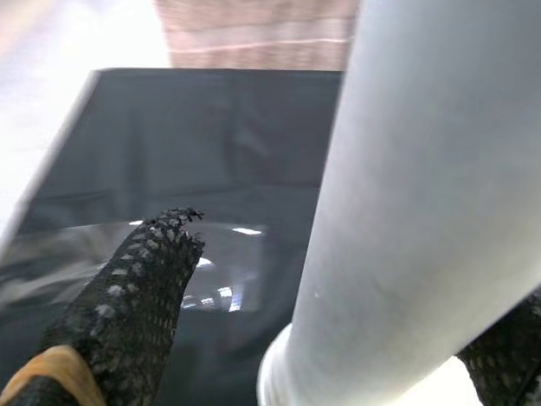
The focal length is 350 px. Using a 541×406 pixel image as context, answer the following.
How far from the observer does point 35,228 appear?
23.3cm

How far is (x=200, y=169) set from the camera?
274 mm

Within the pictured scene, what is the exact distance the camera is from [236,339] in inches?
7.34

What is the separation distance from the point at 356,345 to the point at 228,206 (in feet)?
0.610

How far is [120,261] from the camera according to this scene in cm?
6.9

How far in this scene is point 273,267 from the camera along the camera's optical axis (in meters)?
0.215

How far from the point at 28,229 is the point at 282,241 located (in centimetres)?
16.8

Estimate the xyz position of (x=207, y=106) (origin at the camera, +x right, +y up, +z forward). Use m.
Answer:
(-0.060, 0.092, 0.332)

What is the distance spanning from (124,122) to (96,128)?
0.024 m

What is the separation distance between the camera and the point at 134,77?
367mm

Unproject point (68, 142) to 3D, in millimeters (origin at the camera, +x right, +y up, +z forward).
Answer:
(-171, 51, 296)

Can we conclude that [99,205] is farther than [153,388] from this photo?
Yes

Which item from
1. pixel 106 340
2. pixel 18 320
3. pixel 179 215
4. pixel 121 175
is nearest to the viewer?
pixel 106 340

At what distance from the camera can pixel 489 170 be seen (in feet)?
0.132

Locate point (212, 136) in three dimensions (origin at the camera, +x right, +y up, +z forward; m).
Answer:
(-0.050, 0.058, 0.302)

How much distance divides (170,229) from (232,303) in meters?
0.127

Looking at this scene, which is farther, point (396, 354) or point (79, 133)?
point (79, 133)

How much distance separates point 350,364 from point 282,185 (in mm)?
194

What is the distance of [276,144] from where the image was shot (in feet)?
0.975

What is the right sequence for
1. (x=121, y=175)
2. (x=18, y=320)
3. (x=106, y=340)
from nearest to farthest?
(x=106, y=340) → (x=18, y=320) → (x=121, y=175)

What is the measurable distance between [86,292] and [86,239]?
186 mm

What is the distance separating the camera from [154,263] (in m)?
0.072
